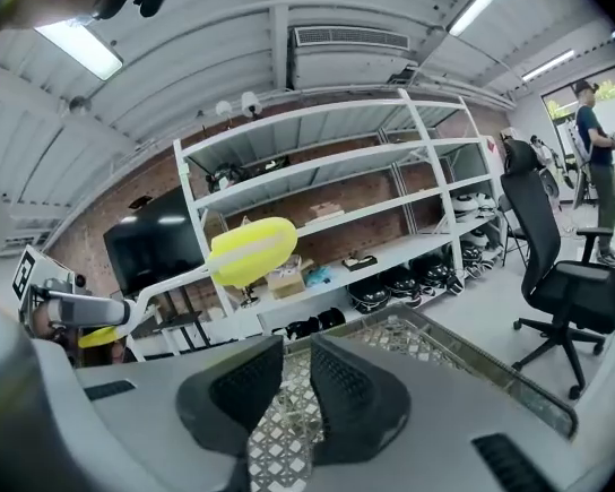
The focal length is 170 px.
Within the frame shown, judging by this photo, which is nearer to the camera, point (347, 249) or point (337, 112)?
point (337, 112)

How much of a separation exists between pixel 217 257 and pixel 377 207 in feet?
3.995

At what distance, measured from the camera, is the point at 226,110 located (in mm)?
1038

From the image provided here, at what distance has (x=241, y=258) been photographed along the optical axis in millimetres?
135

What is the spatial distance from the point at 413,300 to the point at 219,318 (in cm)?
195.2

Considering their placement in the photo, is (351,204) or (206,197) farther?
(351,204)

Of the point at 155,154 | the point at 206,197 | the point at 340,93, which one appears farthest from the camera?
the point at 340,93

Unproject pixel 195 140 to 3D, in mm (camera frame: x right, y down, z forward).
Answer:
(-1262, -1217, 1535)

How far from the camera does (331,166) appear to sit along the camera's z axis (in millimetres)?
1270

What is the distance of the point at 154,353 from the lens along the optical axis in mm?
1558

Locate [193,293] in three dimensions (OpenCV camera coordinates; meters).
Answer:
(-1.280, 0.538, 1.651)

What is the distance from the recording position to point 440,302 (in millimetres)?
1355

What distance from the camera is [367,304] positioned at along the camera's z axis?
4.333ft

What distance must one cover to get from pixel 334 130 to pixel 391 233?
127.0 cm

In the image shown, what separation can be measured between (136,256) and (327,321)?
1791 mm

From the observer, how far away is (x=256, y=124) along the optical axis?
1.018 meters

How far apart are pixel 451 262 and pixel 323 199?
4.673 ft

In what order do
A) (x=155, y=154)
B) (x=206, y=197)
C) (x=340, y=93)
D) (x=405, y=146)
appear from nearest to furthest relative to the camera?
1. (x=206, y=197)
2. (x=405, y=146)
3. (x=155, y=154)
4. (x=340, y=93)

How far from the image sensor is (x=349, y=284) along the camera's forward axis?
1.533 m

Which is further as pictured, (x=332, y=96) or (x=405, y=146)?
(x=332, y=96)

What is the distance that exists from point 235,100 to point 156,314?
9.020ft

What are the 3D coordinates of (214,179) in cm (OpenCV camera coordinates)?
(-67.9, -49.7, 110.3)

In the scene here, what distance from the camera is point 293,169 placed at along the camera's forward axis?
42.09 inches
